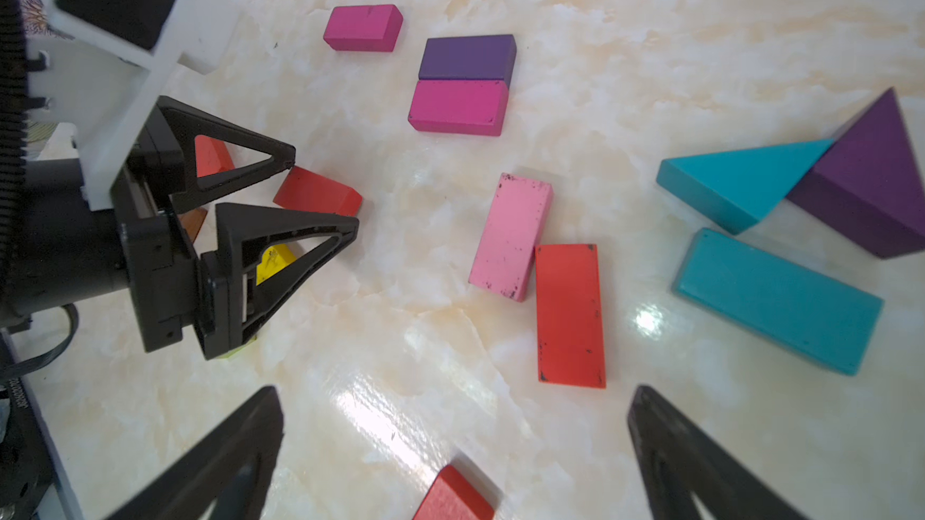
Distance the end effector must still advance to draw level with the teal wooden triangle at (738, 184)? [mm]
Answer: 71 mm
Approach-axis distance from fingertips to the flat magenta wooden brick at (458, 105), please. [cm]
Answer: 16.2 cm
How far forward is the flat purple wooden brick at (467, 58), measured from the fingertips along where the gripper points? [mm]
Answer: 181 mm
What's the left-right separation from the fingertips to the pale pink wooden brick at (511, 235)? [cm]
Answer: Right by 2.9 cm
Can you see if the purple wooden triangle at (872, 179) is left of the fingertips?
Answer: Nope
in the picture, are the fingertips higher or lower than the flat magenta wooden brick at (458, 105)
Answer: Lower
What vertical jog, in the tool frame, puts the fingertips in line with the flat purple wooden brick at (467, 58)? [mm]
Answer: Up by 66 mm
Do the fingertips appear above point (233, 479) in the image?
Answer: Yep
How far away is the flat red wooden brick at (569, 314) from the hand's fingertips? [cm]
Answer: 9.1 cm
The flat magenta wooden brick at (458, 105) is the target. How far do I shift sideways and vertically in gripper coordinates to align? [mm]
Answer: Right by 1 mm, up by 43 mm
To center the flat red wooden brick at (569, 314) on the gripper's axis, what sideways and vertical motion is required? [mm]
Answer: Right by 54 mm, down by 29 mm
